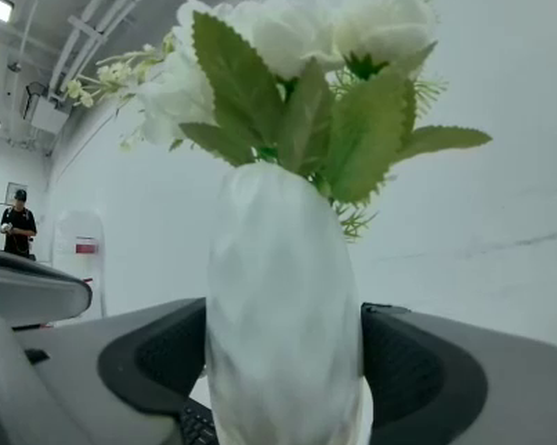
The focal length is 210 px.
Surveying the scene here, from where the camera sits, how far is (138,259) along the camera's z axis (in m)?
0.965

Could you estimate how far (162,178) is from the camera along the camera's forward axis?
932mm

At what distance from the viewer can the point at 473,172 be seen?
0.380 m

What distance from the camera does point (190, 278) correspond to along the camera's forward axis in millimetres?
763

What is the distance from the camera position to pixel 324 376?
0.221 ft

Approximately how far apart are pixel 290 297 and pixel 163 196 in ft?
3.301

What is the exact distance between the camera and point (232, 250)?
0.073m

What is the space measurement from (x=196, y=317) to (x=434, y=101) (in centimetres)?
66.9

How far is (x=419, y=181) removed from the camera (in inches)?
17.46

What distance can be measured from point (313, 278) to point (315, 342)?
0.075ft

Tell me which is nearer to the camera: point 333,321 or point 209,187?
point 333,321

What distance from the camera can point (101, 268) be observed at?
1238 millimetres

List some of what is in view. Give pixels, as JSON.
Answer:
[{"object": "vase", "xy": [281, 402]}, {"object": "blooms", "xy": [296, 57]}]

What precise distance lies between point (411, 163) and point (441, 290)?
0.315 m

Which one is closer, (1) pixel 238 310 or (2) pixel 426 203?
(1) pixel 238 310

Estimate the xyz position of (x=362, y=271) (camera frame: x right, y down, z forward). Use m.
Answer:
(0.206, 0.123, 0.491)

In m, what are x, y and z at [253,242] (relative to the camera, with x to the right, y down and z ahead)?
(-0.008, 0.007, 0.071)

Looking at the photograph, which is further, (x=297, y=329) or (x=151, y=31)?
(x=151, y=31)
